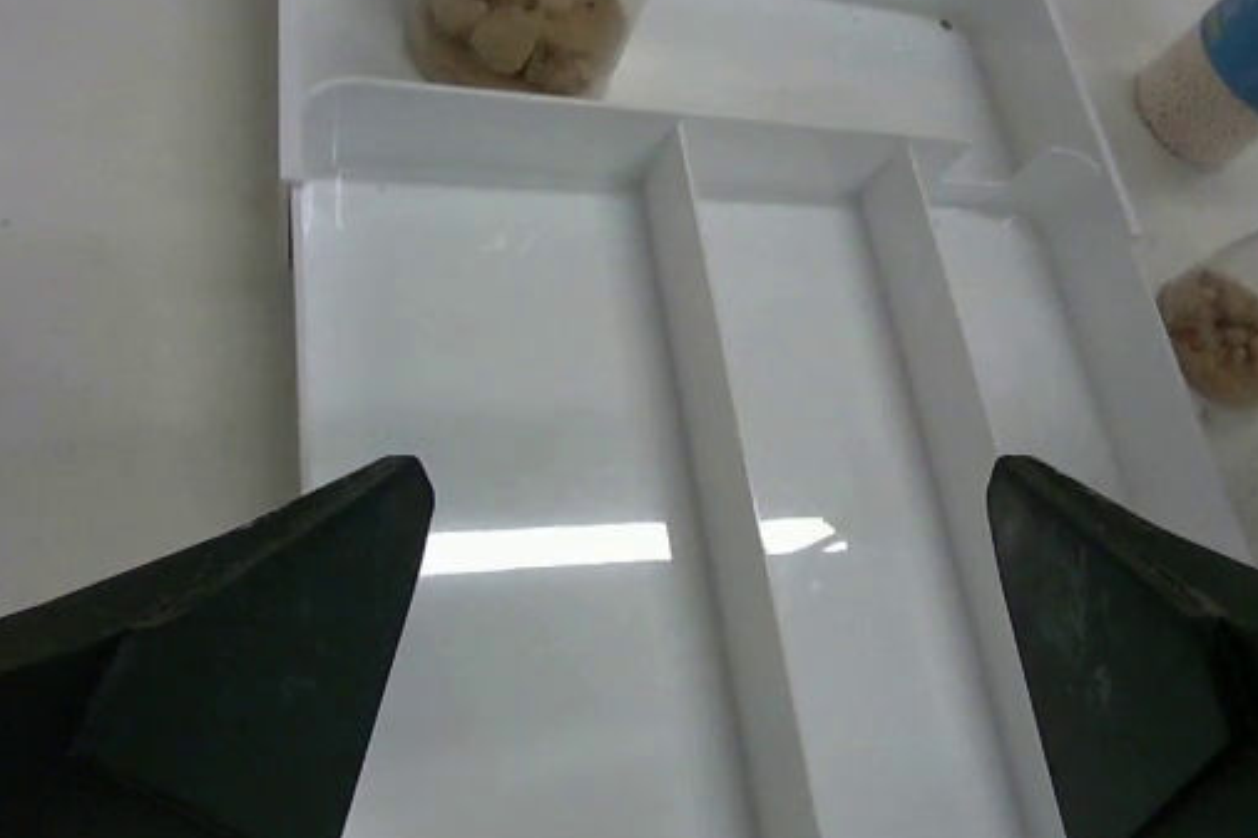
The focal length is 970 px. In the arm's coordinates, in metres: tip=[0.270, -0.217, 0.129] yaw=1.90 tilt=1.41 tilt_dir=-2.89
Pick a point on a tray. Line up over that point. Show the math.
Tray: pixel (712, 334)
Spot straight below the gripper: (532, 639)
Error right in the picture ≈ 0.033 m
Error up in the picture ≈ 0.078 m
Picture right, in the arm's axes = (cos(yaw), sin(yaw)) = (cos(1.90), sin(1.90)) = (-0.323, 0.946)
Picture up, in the arm's axes = (-sin(yaw), cos(yaw)) = (-0.946, -0.323)
Move = error right · picture right + error up · picture up = 0.033 · (-0.323, 0.946) + 0.078 · (-0.946, -0.323) = (-0.084, 0.006) m
New position = tip + move = (0.270, -0.217) + (-0.084, 0.006) = (0.186, -0.211) m
Distance to move = √((-0.084)² + 0.006²) = 0.084 m
Already lined up (within 0.02 m)? 0.084 ≥ 0.02, so no
